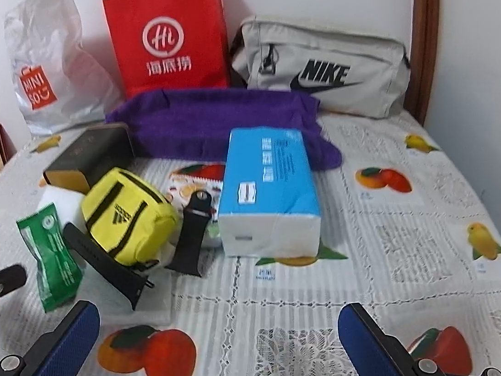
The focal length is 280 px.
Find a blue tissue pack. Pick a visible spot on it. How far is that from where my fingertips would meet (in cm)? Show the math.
Where the fingertips would meet: pixel (221, 300), depth ≈ 12.9 cm
Blue tissue pack: pixel (267, 207), depth ≈ 22.9 cm
Ahead = object depth - fingertip depth = 22.9 - 12.9 = 10.0 cm
Right of the fingertips ≈ 3.9 cm
Down from the fingertips ≈ -4.9 cm
Total distance = sqrt(ahead^2 + right^2 + down^2) = sqrt(10.0^2 + 3.9^2 + (-4.9)^2) = 11.8 cm
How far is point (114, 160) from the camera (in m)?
0.361
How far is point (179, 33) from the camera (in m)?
0.457
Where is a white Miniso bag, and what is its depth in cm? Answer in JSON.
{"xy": [64, 89], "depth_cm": 46.5}
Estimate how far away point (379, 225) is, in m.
0.275
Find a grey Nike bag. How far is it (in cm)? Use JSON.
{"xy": [354, 73], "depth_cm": 42.8}
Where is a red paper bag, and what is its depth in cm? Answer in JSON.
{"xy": [166, 29], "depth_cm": 45.3}
